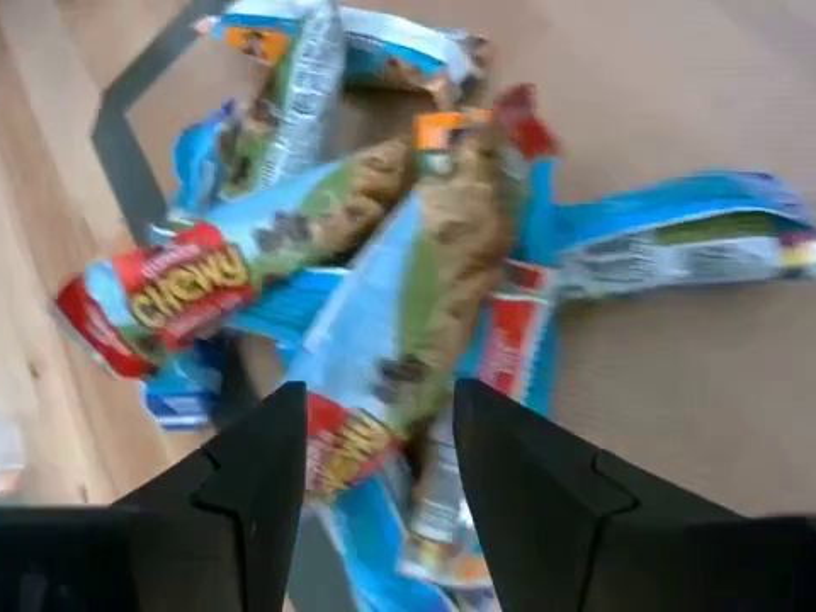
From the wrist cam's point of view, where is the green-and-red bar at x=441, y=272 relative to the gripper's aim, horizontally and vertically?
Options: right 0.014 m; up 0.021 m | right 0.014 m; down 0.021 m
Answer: right 0.014 m; up 0.021 m
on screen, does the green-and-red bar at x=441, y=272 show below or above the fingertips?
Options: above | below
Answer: above
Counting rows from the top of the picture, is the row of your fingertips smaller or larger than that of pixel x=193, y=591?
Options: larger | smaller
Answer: smaller
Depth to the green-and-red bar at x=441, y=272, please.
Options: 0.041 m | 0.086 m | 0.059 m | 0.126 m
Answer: 0.126 m
